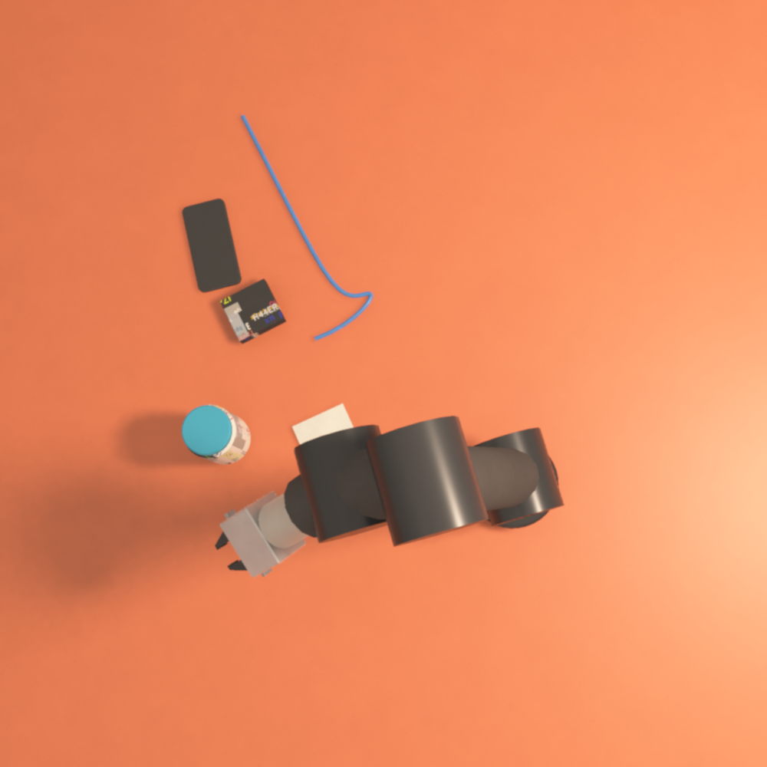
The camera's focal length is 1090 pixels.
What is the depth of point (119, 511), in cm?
165.6
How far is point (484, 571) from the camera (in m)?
1.599
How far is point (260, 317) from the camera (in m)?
1.660
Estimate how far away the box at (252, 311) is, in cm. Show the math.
Physical size ≈ 7.7 cm
Edges: (230, 322), (275, 300)
Size in the image = √((275 − 230)² + (322 − 300)²) = 50 px
Depth = focal length × physical size ÷ size in the image = 1090 × 7.7 ÷ 50 = 167.9 cm
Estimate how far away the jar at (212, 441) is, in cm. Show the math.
Physical size ≈ 7.3 cm
Edges: (204, 458), (227, 411)
Size in the image = √((227 − 204)² + (458 − 411)²) = 52 px
Depth = focal length × physical size ÷ size in the image = 1090 × 7.3 ÷ 52 = 153.0 cm
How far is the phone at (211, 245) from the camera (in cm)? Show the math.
Physical size ≈ 14.2 cm
Edges: (202, 202), (221, 288)
Size in the image = √((221 − 202)² + (288 − 202)²) = 88 px
Depth = focal length × physical size ÷ size in the image = 1090 × 14.2 ÷ 88 = 175.9 cm
